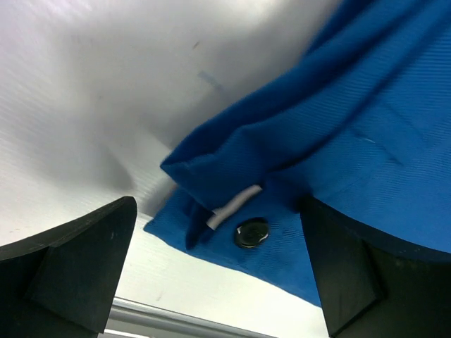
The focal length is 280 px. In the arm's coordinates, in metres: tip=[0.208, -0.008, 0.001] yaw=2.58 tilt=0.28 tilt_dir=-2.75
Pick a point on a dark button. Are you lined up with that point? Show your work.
Dark button: pixel (251, 233)
Going straight down, the gripper lands at: (216, 203)
Gap right in the image ≈ 0.015 m
Gap up in the image ≈ -0.006 m
Image right, in the arm's axes = (cos(yaw), sin(yaw)) = (cos(2.58), sin(2.58)) = (-0.846, 0.533)
Image up, in the arm's axes = (-sin(yaw), cos(yaw)) = (-0.533, -0.846)
Move = gap right × image right + gap up × image up = 0.015 × (-0.846, 0.533) + (-0.006) × (-0.533, -0.846) = (-0.009, 0.013) m
Goal = tip + move = (0.208, -0.008) + (-0.009, 0.013) = (0.199, 0.005) m
Distance to move = √((-0.009)² + 0.013²) = 0.016 m
Lined up (within 0.02 m)? 0.016 < 0.02, so yes
